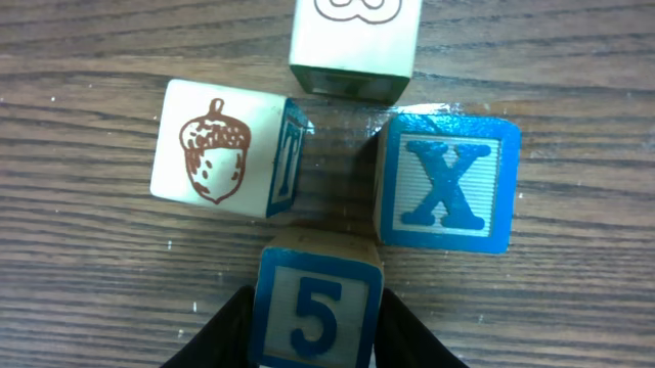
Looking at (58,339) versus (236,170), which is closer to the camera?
(236,170)

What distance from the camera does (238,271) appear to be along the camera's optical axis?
112 mm

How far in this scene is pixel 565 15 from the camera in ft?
0.334

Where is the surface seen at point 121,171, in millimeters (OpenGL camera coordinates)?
(-70, 4, -114)

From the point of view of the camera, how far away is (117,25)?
11.2 centimetres

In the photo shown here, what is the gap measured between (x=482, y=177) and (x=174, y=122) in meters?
0.074

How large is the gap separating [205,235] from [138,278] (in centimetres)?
2.9

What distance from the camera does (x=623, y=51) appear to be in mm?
101

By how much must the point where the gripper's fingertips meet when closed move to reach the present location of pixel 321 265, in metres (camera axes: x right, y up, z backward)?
(0.000, 0.015, 0.014)

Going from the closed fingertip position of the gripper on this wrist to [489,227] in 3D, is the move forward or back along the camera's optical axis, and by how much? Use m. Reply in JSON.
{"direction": "back", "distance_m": 0.019}

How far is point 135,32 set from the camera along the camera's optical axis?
0.112m

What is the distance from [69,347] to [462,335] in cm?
13.6

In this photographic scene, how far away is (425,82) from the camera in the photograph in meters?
0.105

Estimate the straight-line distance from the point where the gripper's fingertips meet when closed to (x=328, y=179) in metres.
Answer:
0.039

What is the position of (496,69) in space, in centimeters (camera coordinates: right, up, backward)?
(5.4, 3.6, -10.4)

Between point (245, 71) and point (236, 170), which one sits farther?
point (245, 71)

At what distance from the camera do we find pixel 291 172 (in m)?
0.097

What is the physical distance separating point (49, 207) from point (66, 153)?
20mm

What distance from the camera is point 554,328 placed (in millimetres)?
105

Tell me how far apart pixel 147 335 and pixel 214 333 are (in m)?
0.068

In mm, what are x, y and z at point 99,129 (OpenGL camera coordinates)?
(-78, 18, -114)

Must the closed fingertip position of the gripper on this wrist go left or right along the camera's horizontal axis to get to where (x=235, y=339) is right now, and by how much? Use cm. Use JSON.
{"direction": "left", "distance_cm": 1.8}

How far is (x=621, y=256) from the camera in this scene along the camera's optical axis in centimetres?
10.3

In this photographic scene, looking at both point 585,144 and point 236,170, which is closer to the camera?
point 236,170

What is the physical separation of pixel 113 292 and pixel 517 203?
13.9 cm
